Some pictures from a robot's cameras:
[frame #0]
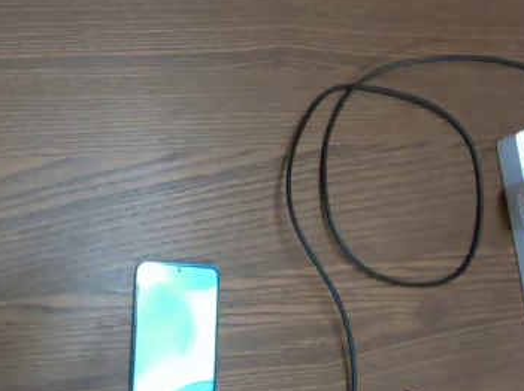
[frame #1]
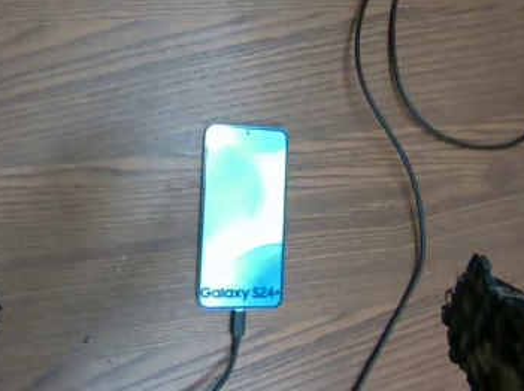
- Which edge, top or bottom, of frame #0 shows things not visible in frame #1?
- top
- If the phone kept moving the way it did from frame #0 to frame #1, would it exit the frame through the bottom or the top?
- the top
